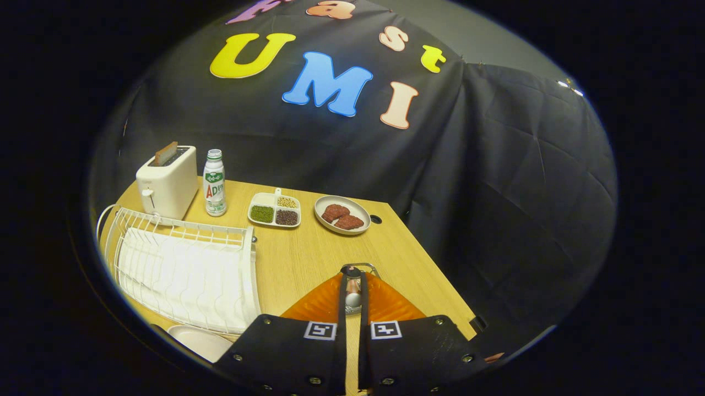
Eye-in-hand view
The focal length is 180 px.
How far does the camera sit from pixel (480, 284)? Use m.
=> 0.659
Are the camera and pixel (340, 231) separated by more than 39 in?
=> no
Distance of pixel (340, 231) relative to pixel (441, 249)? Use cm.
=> 71.0
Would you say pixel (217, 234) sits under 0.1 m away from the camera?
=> no
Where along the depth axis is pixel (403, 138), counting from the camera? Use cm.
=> 84.6
